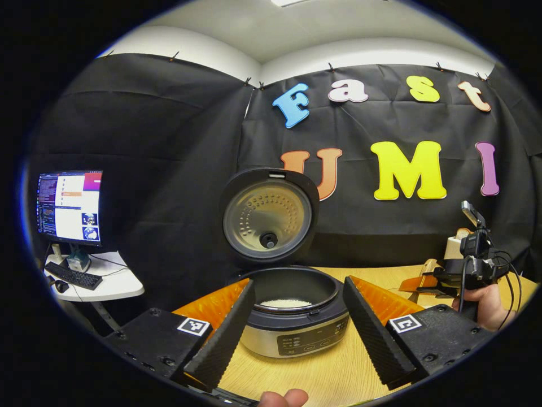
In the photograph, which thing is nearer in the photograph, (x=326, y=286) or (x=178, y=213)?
(x=326, y=286)

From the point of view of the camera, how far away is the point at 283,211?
364mm

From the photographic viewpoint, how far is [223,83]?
0.867 metres

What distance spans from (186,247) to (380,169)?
3.186 feet

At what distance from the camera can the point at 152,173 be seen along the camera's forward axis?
722mm

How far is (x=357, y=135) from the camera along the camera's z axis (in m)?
0.666

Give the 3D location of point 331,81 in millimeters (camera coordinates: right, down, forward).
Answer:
(300, -789, 750)

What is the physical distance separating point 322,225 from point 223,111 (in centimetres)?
91.2

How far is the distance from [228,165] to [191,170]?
0.724 ft

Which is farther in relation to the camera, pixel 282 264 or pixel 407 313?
pixel 282 264

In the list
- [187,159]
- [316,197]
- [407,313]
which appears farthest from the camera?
[187,159]

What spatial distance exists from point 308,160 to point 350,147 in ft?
0.679

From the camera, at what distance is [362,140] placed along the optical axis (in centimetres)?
64.9

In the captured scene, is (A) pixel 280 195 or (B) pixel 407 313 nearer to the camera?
(B) pixel 407 313

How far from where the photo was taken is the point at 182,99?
714 millimetres

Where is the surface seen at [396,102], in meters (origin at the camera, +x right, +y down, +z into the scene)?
(0.547, -0.544, 0.543)

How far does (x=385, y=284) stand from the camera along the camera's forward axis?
0.451 m

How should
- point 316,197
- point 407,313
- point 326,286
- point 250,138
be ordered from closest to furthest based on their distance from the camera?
point 407,313, point 326,286, point 316,197, point 250,138

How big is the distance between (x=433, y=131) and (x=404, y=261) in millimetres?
659

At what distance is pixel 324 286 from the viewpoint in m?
0.307

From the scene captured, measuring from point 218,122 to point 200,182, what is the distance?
40.4 centimetres

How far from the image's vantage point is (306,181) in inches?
12.97

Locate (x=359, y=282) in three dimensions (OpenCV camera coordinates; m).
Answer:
(0.066, 0.070, 0.112)
